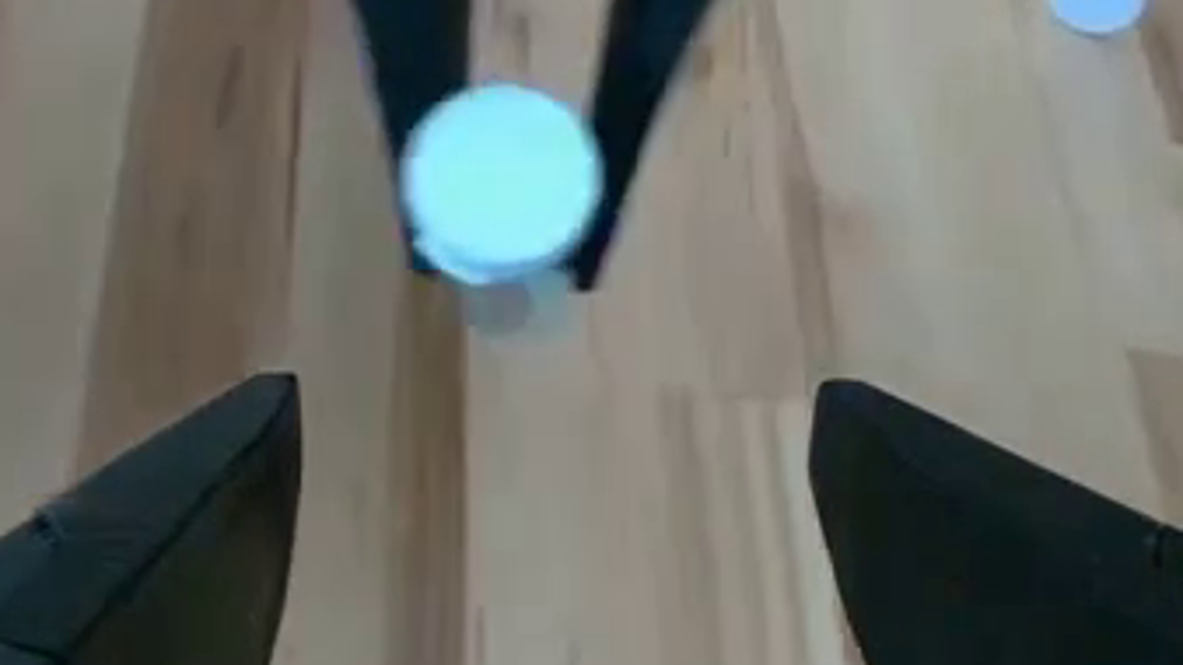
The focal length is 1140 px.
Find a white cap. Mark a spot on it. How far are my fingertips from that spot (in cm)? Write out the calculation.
Where the fingertips would meet: pixel (582, 435), depth: about 11.0 cm
White cap: pixel (505, 155), depth: about 15.2 cm
Forward = object depth - fingertip depth = 15.2 - 11.0 = 4.2 cm
Right of the fingertips: about -0.6 cm
Down from the fingertips: about -3.0 cm
Distance = sqrt(forward^2 + right^2 + down^2) = sqrt(4.2^2 + (-0.6)^2 + (-3.0)^2) = 5.2 cm
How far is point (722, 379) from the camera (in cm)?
28.7
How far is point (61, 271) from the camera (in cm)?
27.1
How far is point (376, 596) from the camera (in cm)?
25.0
